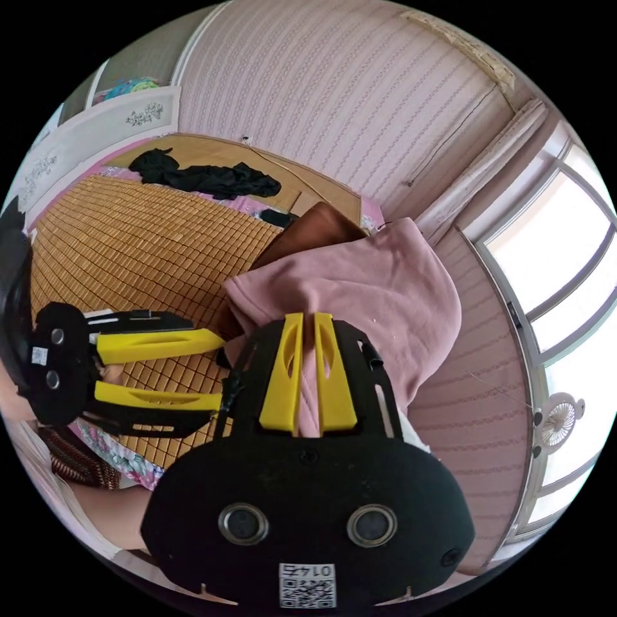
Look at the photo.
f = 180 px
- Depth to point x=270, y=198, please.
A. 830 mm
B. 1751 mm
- A. 830 mm
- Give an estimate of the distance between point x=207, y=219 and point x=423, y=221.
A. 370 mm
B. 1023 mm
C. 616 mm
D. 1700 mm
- D. 1700 mm
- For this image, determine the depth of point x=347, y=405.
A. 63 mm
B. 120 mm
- A. 63 mm
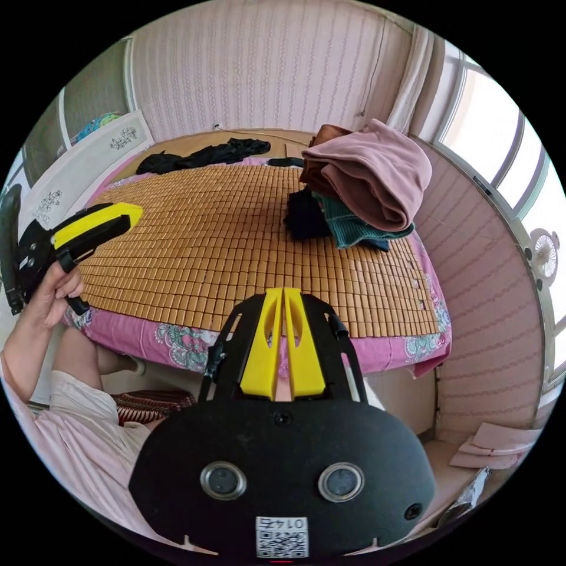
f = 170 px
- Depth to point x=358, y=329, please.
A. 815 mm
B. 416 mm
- B. 416 mm
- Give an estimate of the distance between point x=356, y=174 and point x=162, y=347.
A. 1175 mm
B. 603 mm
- B. 603 mm
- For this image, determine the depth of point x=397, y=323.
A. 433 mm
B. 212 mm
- A. 433 mm
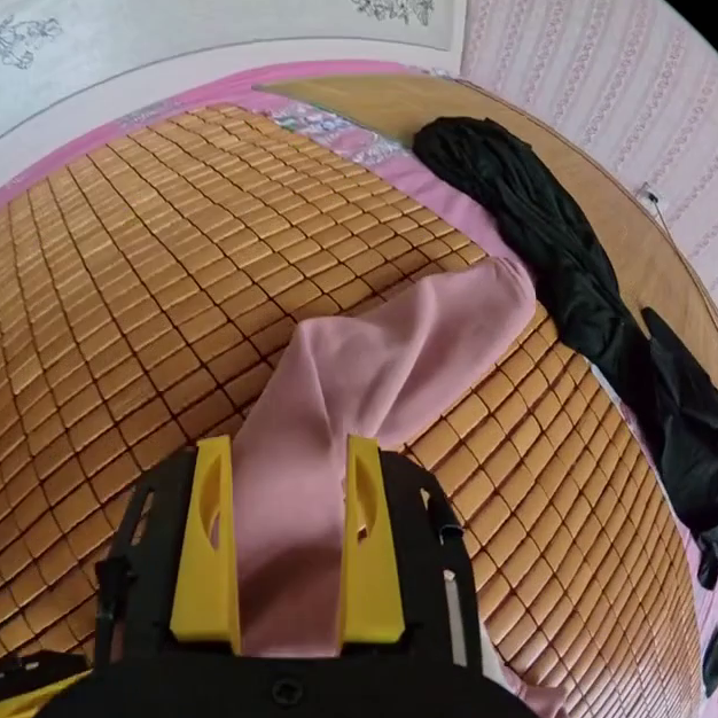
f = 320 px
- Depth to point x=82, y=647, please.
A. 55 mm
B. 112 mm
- B. 112 mm
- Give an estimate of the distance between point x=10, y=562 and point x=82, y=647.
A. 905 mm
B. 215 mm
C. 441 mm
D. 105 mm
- D. 105 mm
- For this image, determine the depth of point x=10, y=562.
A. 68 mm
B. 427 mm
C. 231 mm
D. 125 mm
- D. 125 mm
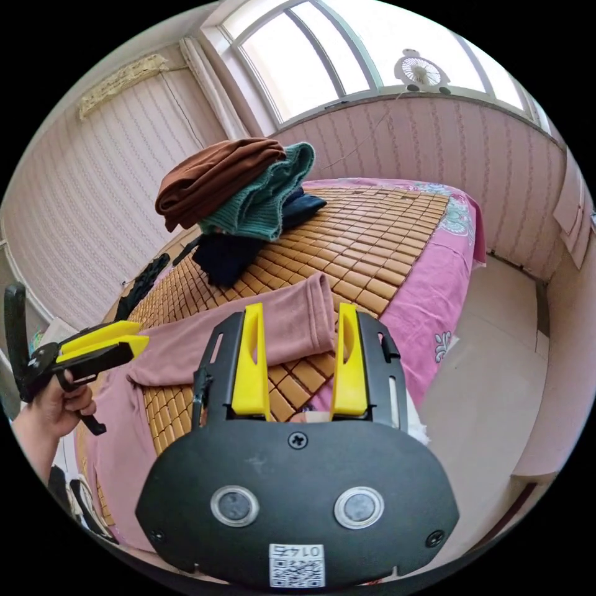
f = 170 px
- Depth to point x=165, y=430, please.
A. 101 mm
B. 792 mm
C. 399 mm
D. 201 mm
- D. 201 mm
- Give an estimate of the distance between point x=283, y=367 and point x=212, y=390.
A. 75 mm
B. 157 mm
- B. 157 mm
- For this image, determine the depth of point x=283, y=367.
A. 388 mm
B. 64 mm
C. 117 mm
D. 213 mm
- D. 213 mm
